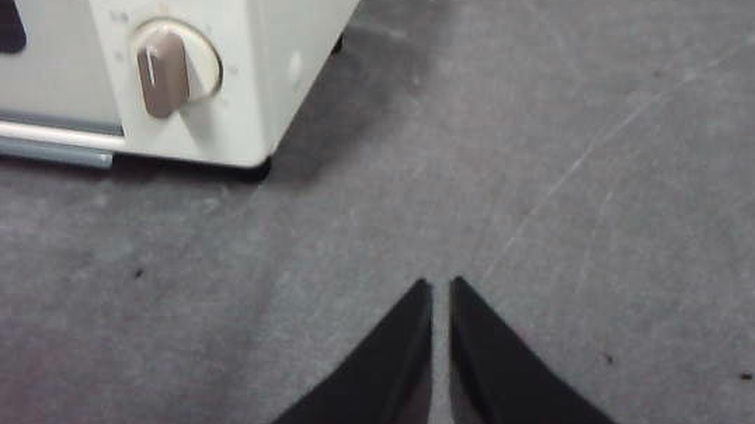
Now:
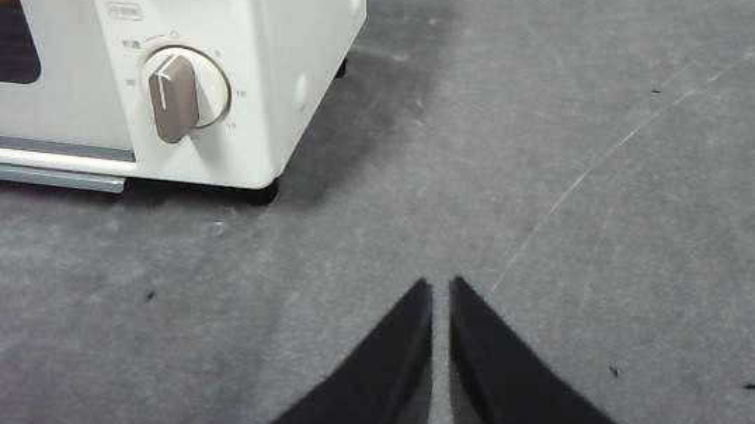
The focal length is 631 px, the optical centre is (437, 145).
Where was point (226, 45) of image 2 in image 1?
[217, 21]
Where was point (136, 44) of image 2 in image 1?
[125, 17]
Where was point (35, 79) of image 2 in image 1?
[20, 49]
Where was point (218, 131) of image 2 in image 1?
[209, 108]
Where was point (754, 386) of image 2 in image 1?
[750, 376]
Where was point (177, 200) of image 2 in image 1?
[167, 176]
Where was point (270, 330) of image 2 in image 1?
[260, 311]
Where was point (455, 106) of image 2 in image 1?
[453, 85]
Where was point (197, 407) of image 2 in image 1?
[185, 389]
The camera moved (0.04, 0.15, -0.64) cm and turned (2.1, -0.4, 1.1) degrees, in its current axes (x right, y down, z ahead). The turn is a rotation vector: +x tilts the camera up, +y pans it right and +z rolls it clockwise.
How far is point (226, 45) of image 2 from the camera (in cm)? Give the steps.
In image 1: (217, 21)
Lens distortion: small
Without the rotation = (217, 21) rotated by (-2.1, 0.4, -1.1) degrees = (221, 49)
Parallax in x = 221 − 226 = -5 px, too small to triangulate
Depth ≈ 24.9 cm
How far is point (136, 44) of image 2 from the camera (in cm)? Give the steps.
In image 1: (125, 17)
Lens distortion: small
Without the rotation = (125, 17) rotated by (-2.1, 0.4, -1.1) degrees = (130, 47)
Parallax in x = 130 − 136 = -6 px, too small to triangulate
Depth ≈ 25.4 cm
